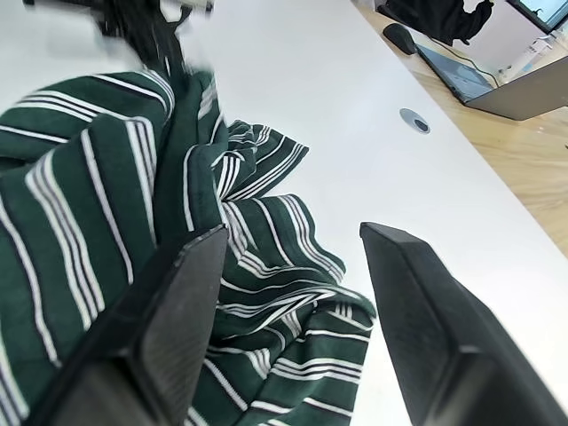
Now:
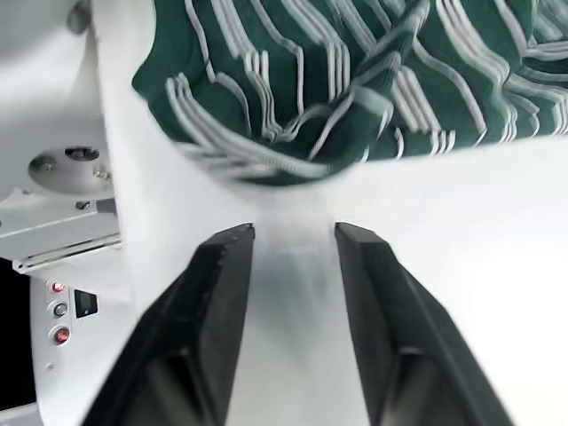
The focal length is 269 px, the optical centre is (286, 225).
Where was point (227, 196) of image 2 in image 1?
out of view
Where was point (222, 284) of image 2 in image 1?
on the gripper
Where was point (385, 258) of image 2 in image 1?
on the gripper
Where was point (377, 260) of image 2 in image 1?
on the gripper
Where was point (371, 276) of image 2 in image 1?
on the gripper
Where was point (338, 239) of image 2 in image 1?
on the gripper
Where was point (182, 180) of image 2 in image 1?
out of view
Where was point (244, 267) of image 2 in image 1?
on the gripper
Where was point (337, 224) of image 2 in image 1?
on the gripper
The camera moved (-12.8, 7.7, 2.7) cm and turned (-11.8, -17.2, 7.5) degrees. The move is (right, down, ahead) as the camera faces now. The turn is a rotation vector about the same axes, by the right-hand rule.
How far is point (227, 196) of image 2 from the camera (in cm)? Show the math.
In image 1: out of view, so can't triangulate
Depth ≈ 10.6 cm
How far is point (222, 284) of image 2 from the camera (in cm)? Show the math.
In image 1: it moves with the camera, so can't triangulate
Depth ≈ 6.6 cm
